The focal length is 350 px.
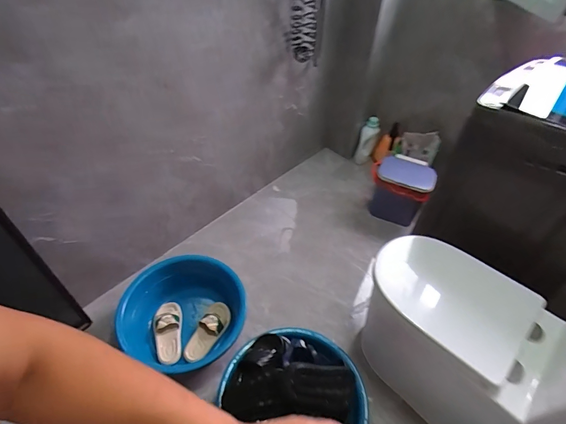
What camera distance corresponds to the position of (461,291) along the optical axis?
49.27 inches

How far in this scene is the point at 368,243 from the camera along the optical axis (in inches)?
67.15

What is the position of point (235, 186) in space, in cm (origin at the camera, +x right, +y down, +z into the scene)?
(-27.2, -14.4, 198.3)

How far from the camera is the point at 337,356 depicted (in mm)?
1178

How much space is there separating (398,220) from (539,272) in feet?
2.34

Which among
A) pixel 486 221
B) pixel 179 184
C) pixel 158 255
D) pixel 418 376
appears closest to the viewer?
pixel 418 376

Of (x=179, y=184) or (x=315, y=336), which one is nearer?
(x=315, y=336)

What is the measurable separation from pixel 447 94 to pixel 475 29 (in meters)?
0.30

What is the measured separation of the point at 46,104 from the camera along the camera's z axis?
1.02m

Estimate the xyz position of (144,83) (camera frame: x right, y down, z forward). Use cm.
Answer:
(-47.0, -43.6, 117.8)

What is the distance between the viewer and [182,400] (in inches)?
13.93

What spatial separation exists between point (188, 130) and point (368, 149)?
3.415 feet

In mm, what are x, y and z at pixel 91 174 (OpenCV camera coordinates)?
(-650, -126, 1183)

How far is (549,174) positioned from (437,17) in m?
0.93

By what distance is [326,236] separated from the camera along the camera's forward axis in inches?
68.22

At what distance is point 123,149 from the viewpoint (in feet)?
4.13

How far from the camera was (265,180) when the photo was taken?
6.649 ft

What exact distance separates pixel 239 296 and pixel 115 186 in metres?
0.61

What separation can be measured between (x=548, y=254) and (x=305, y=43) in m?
1.13

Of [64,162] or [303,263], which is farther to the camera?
[303,263]

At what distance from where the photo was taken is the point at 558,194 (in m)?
1.02

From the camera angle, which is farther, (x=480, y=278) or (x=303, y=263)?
(x=303, y=263)

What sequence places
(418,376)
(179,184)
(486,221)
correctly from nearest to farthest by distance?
1. (418,376)
2. (486,221)
3. (179,184)
